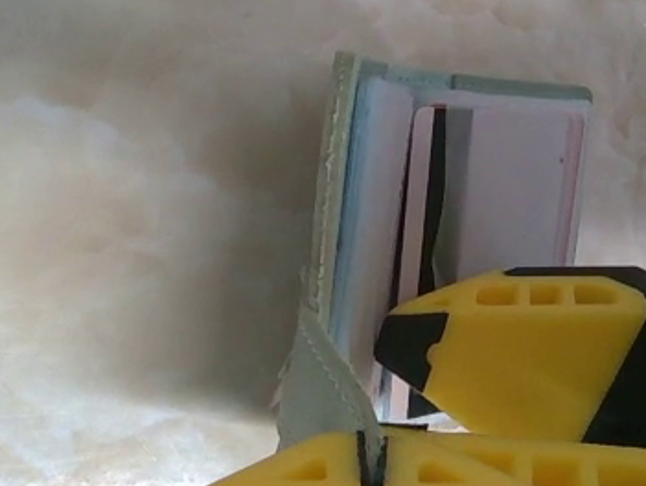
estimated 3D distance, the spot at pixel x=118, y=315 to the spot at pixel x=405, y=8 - 0.105 metres.
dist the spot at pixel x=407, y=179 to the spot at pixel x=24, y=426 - 0.098 metres.
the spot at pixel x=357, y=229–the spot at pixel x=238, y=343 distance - 0.046 metres.
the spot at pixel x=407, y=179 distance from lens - 0.171 metres.
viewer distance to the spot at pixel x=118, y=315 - 0.160 metres.
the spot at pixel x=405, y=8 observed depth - 0.188 metres.
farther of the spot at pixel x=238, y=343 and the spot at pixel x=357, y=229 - The spot at pixel x=238, y=343.
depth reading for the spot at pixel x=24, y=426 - 0.153 metres.
